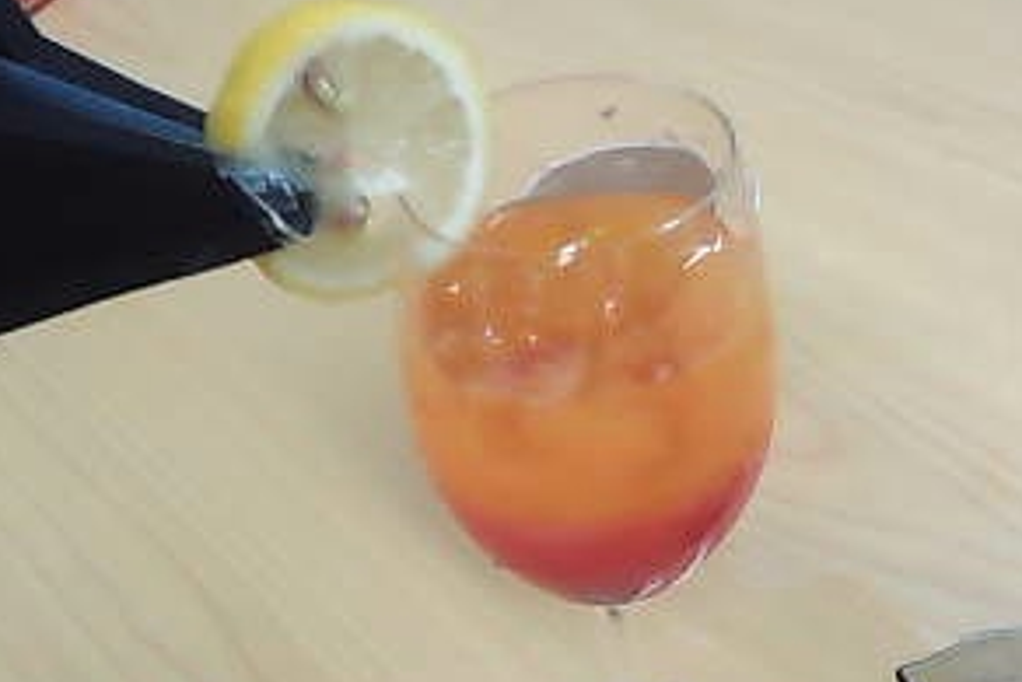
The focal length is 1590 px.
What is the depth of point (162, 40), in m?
0.836
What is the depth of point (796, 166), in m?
0.650
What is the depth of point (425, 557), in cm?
51.2
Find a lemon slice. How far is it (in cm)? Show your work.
Location: (344, 92)
Opposite edges: (298, 8), (410, 268)
Apparent size = sqrt((410 - 298)^2 + (268 - 8)^2) = 283 px
Actual size: about 5.0 cm
Depth = focal length * actual size / apparent size = 1590 * 5.0 / 283 = 28.1 cm
